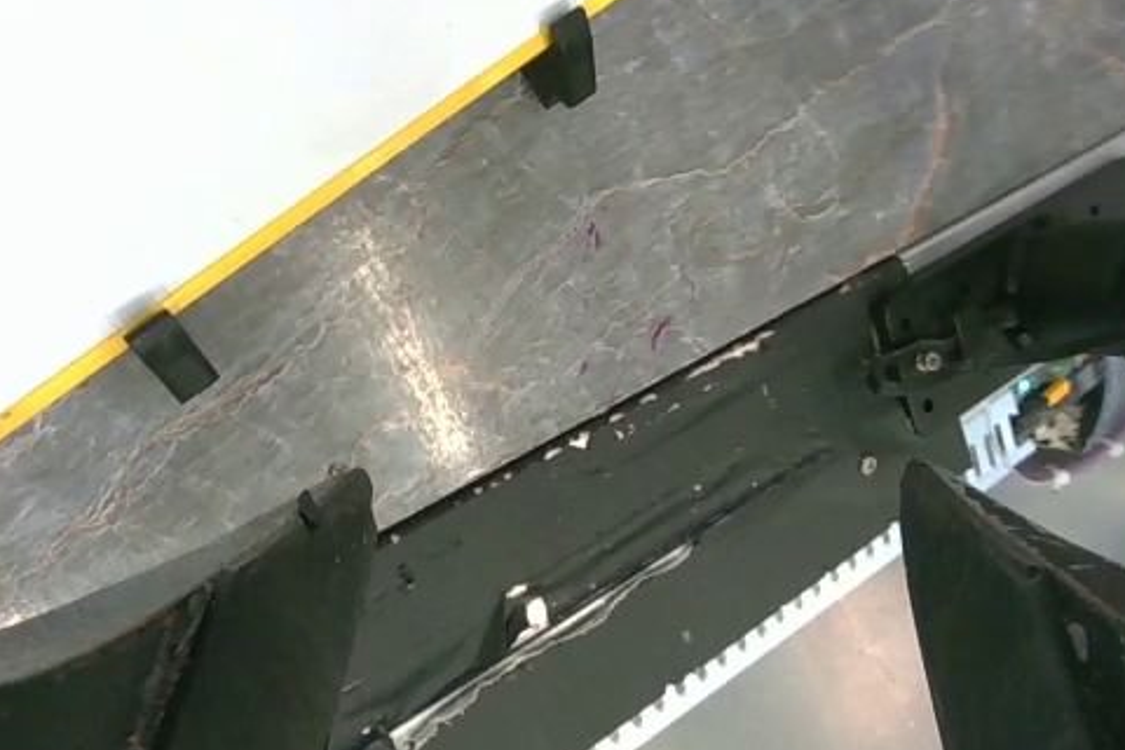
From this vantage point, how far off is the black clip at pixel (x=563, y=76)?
29.4 centimetres
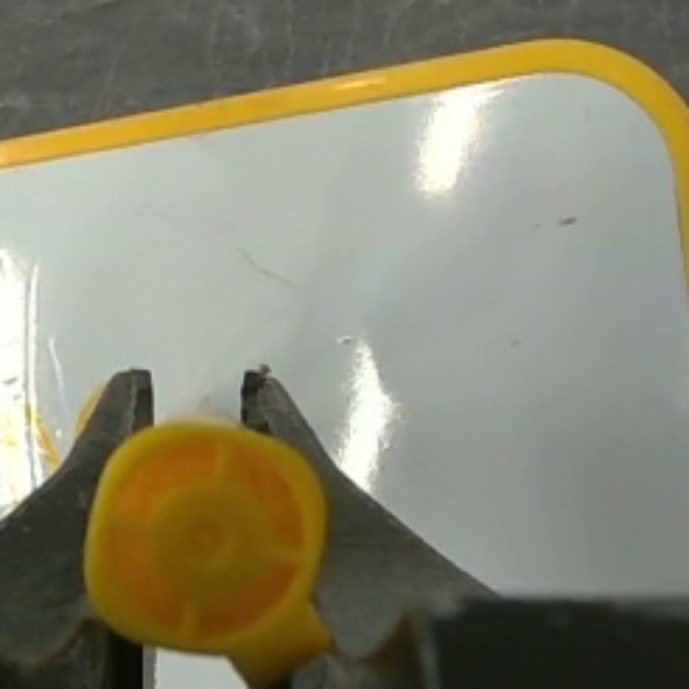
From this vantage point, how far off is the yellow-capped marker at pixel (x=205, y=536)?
8.0 centimetres
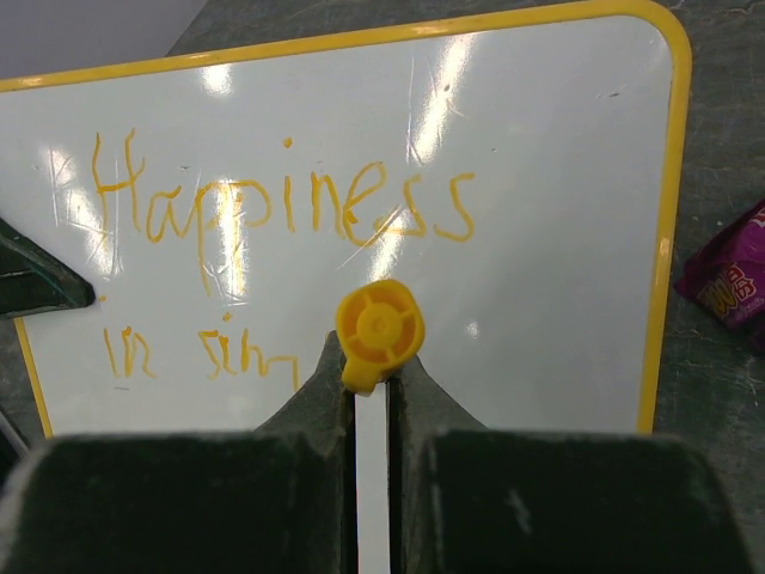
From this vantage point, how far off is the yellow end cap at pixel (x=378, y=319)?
7.2 centimetres
